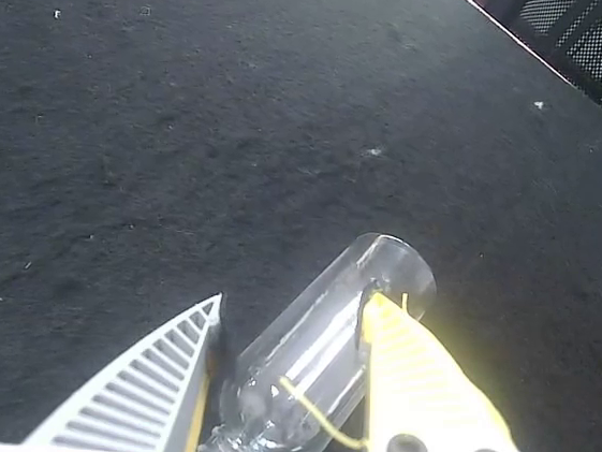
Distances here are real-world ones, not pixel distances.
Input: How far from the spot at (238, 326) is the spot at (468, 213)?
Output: Around 5.7 inches
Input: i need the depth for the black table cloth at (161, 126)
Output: Around 9.1 inches
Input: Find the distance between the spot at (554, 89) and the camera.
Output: Around 14.1 inches
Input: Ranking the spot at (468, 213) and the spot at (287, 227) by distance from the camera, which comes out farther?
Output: The spot at (468, 213)
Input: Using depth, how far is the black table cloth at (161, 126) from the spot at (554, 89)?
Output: Around 11.2 inches
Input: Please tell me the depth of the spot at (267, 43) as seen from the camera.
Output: Around 11.3 inches
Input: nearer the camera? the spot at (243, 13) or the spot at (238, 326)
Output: The spot at (238, 326)
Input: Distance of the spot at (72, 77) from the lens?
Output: Around 9.0 inches
